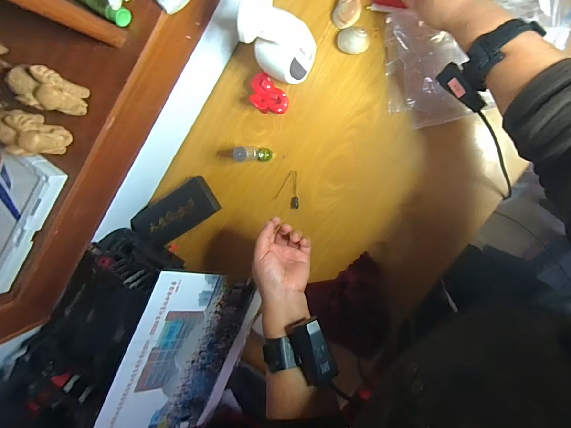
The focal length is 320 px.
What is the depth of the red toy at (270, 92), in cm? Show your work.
Opposite edges: (251, 79), (284, 113)
Actual size ≈ 8.2 cm
Apparent size = √((284 − 251)² + (113 − 79)²) = 47 px
Depth = focal length × actual size / apparent size = 320 × 8.2 / 47 = 55.8 cm
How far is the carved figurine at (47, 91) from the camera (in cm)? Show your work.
Opposite edges: (5, 81), (90, 94)
Actual size ≈ 10.0 cm
Apparent size = √((90 − 5)² + (94 − 81)²) = 86 px
Depth = focal length × actual size / apparent size = 320 × 10.0 / 86 = 37.2 cm
